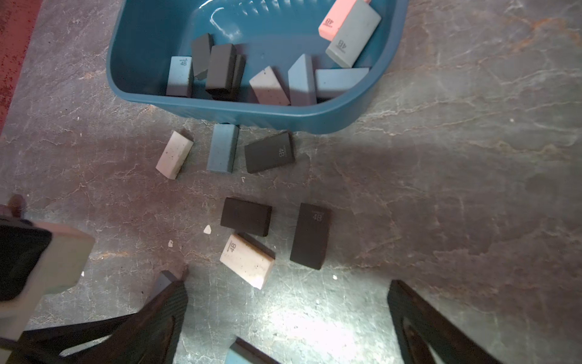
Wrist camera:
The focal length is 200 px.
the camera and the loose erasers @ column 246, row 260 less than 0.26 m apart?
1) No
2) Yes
2)
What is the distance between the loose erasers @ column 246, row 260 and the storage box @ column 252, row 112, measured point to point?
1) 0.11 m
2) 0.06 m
1)
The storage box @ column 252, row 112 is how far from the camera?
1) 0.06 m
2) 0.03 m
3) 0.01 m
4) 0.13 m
4)
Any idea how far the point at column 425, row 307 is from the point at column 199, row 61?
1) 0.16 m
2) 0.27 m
2)
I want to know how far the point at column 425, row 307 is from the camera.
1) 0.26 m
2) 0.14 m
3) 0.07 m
3)
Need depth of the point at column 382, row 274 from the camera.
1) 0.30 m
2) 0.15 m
2)
